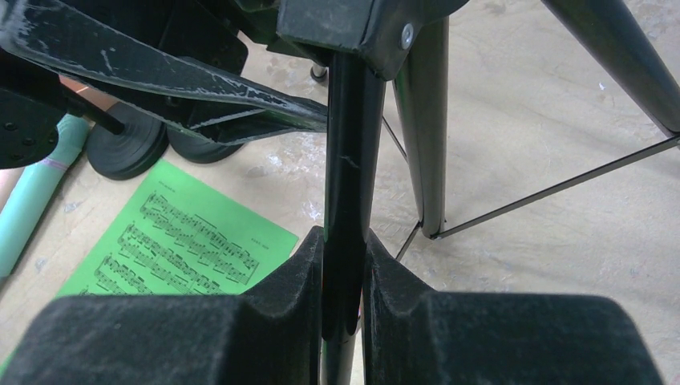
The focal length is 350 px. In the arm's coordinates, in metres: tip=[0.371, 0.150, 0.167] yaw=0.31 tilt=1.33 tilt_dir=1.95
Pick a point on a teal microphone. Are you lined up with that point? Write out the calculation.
Teal microphone: pixel (41, 176)
Where the gripper would land if lowered straight down: (393, 292)
Error right in the image ≈ -0.401 m
Error up in the image ≈ 0.142 m
Image right, in the arm's axes = (cos(yaw), sin(yaw)) = (cos(0.31), sin(0.31)) = (0.952, 0.305)
Image up, in the arm's axes = (-sin(yaw), cos(yaw)) = (-0.305, 0.952)
Move = error right × image right + error up × image up = -0.401 × (0.952, 0.305) + 0.142 × (-0.305, 0.952) = (-0.425, 0.013) m
Target = tip + move = (0.371, 0.150) + (-0.425, 0.013) = (-0.054, 0.163) m
Length of the move = √((-0.425)² + 0.013²) = 0.425 m
Lined up (within 0.02 m)? 0.425 ≥ 0.02, so no
